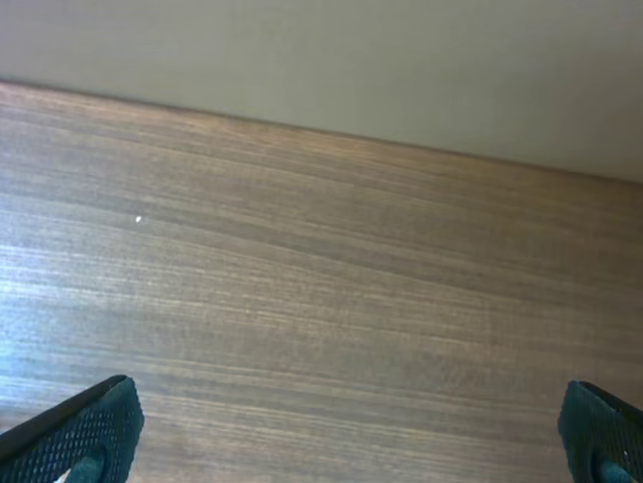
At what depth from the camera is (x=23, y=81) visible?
0.38 metres

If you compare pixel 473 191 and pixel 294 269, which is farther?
pixel 473 191

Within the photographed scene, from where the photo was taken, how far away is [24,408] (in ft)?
1.00

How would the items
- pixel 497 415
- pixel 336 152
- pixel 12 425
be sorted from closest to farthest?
1. pixel 12 425
2. pixel 497 415
3. pixel 336 152

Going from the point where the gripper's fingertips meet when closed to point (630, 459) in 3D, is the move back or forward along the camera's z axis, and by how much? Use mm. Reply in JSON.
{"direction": "back", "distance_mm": 26}

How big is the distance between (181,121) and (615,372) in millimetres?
440

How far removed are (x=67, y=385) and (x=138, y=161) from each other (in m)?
0.18

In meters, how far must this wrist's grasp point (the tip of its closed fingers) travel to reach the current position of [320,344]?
0.25

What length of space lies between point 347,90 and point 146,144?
0.577 ft

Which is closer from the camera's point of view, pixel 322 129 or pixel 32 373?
pixel 32 373

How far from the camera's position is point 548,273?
385 mm

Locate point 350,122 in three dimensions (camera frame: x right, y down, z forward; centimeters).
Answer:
(2.6, -10.5, 38.5)

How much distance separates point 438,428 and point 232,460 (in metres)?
0.16

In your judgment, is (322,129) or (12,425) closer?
(12,425)

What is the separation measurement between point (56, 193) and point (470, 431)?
37.6 cm

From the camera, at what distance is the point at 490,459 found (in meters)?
0.33

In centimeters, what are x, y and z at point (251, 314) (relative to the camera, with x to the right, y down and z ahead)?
(-5.4, 5.7, 34.3)

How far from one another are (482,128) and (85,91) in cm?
34.6

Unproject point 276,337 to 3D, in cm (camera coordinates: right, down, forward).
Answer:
(-3.4, 7.4, 34.0)

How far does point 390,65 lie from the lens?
31.0 centimetres

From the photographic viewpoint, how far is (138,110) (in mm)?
386

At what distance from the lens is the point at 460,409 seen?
1.110ft

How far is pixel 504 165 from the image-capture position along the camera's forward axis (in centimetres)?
41.5

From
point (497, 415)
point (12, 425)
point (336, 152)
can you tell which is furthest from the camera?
point (336, 152)

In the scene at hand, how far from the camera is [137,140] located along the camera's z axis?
1.239 ft

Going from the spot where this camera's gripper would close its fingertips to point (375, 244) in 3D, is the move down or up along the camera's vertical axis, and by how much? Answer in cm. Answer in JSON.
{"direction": "up", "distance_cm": 3.2}

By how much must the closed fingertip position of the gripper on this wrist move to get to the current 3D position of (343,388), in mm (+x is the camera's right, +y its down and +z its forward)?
(11, 78, 239)
